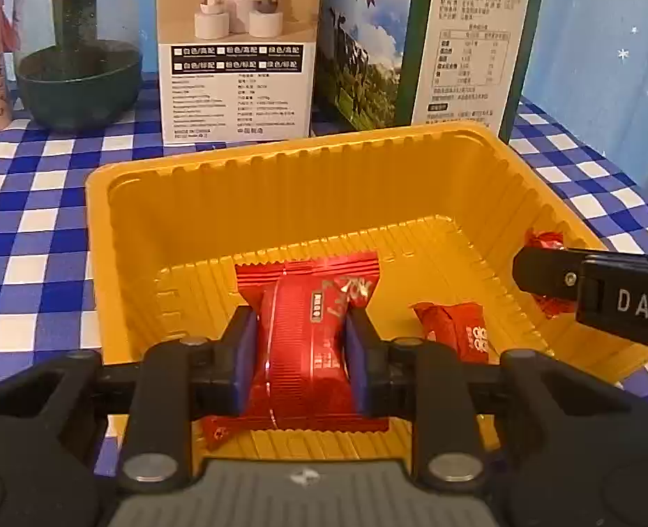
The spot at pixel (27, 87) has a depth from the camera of 0.40m.
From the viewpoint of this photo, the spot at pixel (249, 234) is 0.32m away.
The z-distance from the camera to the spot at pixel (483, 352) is 0.27m.
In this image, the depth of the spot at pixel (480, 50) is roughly 0.37m.
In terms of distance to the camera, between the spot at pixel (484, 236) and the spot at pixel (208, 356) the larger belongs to the spot at pixel (484, 236).
